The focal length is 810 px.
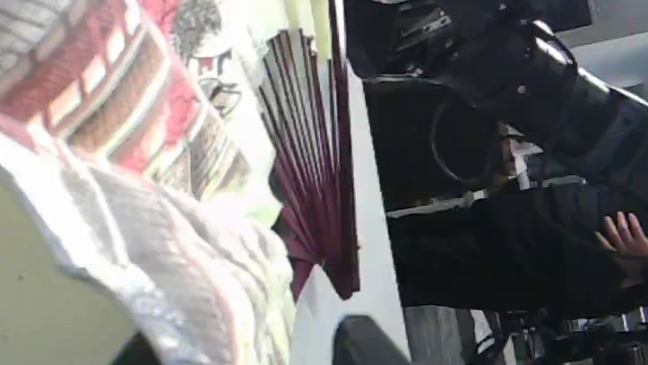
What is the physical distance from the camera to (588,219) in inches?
76.88

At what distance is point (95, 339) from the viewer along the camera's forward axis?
0.596ft

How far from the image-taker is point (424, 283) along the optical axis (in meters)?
2.045

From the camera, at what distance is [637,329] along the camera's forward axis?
6.826 feet

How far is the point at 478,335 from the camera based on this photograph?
3012 millimetres

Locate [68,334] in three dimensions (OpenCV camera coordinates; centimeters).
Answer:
(-5.5, 3.3, 17.2)

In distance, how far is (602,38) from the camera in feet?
17.913

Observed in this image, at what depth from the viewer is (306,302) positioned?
1.286ft

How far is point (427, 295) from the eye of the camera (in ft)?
6.758

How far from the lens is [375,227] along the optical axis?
2.109 ft

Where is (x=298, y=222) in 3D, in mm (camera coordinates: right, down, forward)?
(-11, 18, 361)
